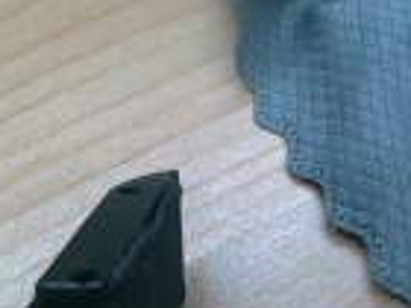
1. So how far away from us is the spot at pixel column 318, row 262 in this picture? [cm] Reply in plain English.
From the viewpoint of this photo, the spot at pixel column 318, row 262 is 10.9cm away.
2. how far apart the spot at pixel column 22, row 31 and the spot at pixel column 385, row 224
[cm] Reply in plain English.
Taking depth into account, the spot at pixel column 22, row 31 and the spot at pixel column 385, row 224 are 9.0cm apart.
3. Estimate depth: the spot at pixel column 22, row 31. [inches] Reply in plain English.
The depth of the spot at pixel column 22, row 31 is 5.8in.
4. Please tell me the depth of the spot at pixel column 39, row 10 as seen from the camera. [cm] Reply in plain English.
Measured from the camera, the spot at pixel column 39, row 10 is 15.0cm away.
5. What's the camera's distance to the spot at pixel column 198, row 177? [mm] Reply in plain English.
The range from the camera to the spot at pixel column 198, row 177 is 121mm.
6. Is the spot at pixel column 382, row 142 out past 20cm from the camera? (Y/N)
N
